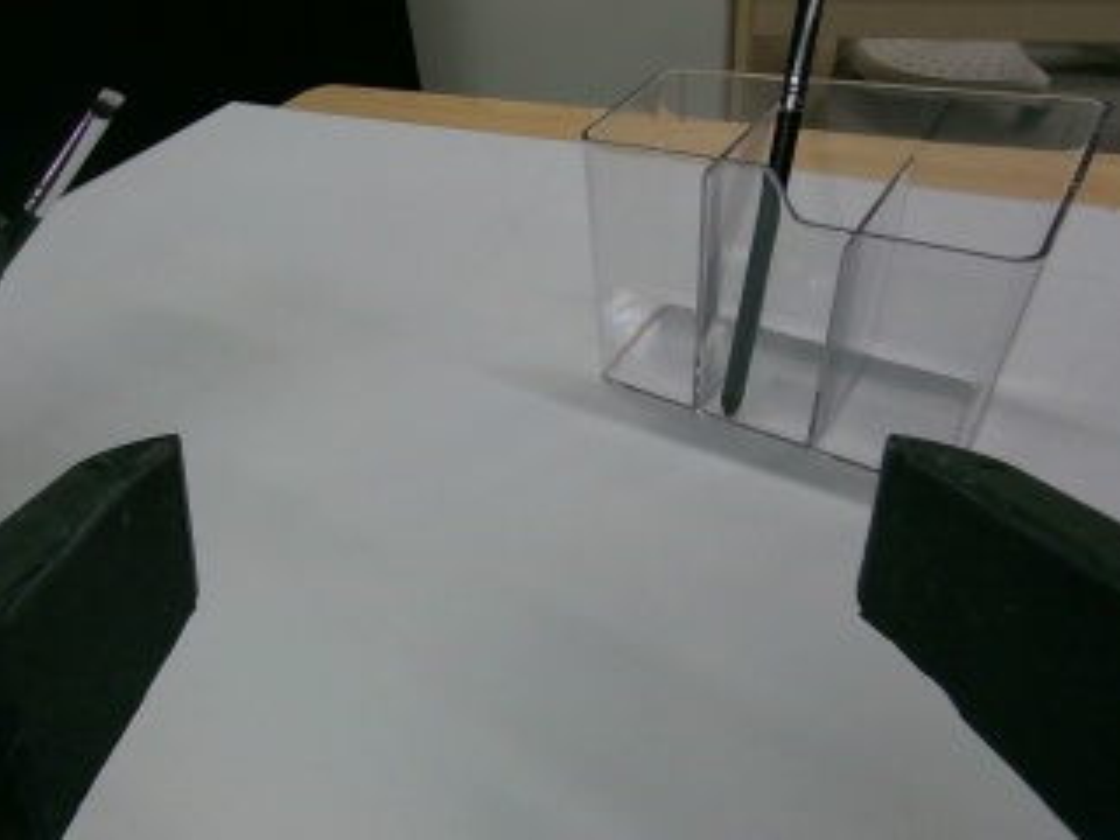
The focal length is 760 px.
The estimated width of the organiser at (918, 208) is 4.9 inches.
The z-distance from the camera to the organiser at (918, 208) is 9.6 inches.
